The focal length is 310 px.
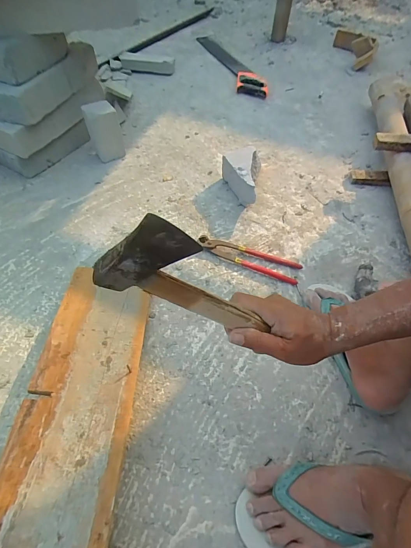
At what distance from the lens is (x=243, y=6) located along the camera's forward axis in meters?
1.457

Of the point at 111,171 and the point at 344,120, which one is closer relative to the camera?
the point at 111,171

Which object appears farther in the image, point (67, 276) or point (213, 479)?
point (67, 276)

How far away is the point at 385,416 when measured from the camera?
0.534 meters

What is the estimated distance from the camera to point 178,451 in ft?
1.654

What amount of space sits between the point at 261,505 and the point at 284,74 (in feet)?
4.294

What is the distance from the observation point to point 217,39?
127.8 cm

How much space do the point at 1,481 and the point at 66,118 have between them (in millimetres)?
788

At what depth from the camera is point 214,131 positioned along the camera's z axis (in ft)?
3.150

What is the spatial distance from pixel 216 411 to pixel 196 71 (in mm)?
1153

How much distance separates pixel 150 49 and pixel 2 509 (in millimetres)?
1368

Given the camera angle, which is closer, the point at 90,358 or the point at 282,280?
the point at 90,358

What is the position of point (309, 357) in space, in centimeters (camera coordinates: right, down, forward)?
(12.2, 9.8, 36.3)

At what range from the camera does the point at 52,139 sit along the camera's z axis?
2.558 ft

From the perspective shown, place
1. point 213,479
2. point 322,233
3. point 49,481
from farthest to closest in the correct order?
1. point 322,233
2. point 213,479
3. point 49,481

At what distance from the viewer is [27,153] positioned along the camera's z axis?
76.5cm

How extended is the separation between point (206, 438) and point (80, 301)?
33.4cm

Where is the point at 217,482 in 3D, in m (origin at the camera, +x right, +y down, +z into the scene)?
(0.019, 0.326, 0.483)

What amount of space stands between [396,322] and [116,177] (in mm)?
745

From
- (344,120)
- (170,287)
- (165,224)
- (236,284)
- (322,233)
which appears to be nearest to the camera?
(165,224)

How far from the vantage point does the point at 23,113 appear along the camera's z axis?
722 mm

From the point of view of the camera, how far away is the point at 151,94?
105.9 cm

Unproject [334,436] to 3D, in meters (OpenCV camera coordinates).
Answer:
(0.216, 0.273, 0.520)
